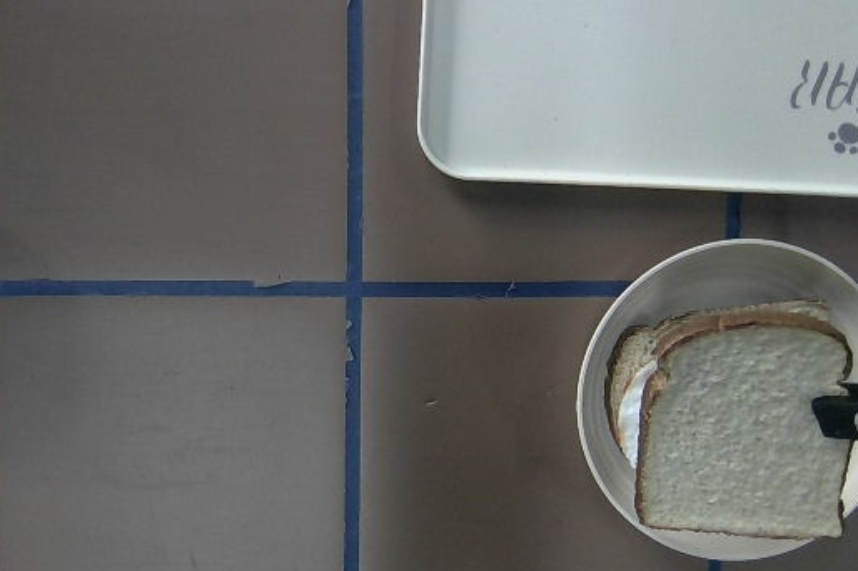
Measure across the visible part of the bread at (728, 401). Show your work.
Real size ≈ 12.9 cm
Edges: (728, 311), (728, 533)
Apparent size = 533 - 311 = 222 px
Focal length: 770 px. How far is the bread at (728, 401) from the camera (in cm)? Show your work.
Depth = focal length × real size / apparent size = 770 × 12.9 / 222 = 44.7 cm
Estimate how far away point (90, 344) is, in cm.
50.2
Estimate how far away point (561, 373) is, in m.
0.500
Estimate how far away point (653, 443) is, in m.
0.449
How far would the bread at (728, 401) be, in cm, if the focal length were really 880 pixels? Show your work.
Depth = focal length × real size / apparent size = 880 × 12.9 / 222 = 51.1 cm
